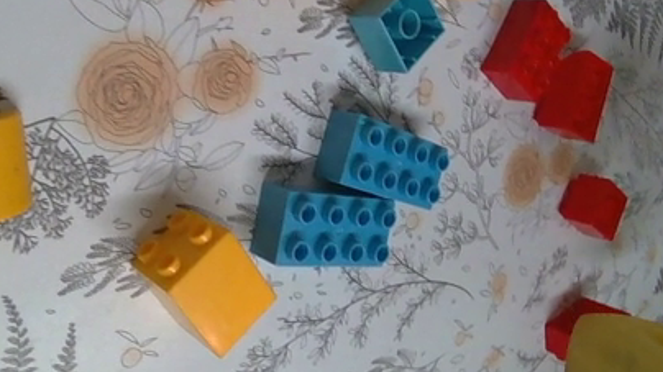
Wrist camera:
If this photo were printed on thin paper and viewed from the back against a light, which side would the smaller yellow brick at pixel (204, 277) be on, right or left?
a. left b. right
b. right
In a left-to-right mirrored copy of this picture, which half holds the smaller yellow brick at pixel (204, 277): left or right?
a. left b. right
b. right
